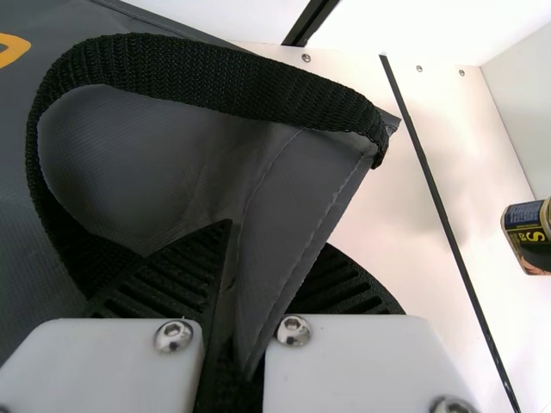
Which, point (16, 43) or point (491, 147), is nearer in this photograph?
point (16, 43)

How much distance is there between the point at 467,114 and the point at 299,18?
0.404 m

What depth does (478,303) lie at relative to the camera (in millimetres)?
494

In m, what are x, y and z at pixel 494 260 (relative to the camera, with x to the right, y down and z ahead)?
(0.357, 0.096, 0.541)

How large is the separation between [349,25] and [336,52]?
0.049 m

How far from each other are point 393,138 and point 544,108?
35.8cm

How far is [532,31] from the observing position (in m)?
0.628

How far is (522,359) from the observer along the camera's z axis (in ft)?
1.641

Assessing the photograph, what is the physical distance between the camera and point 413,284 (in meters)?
0.445

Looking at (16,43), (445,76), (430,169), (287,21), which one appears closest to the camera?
(16,43)

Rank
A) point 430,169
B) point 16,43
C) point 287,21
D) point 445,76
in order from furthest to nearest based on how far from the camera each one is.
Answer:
point 445,76 > point 430,169 > point 287,21 > point 16,43

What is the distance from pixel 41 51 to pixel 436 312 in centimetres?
52.4

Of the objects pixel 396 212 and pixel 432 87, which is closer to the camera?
pixel 396 212

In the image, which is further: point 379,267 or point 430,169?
point 430,169

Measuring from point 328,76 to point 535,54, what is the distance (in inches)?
17.72

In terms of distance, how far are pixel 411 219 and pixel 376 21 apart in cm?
28.7

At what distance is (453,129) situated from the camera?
59.8 centimetres

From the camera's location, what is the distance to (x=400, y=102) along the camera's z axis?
54.9 centimetres

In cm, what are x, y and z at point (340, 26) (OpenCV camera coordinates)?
(9.0, -24.3, 46.2)

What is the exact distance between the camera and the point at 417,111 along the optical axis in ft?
1.853

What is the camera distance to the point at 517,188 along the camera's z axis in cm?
64.2

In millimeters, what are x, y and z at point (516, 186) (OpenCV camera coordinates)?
(467, -29, 642)

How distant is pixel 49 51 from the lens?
275 mm
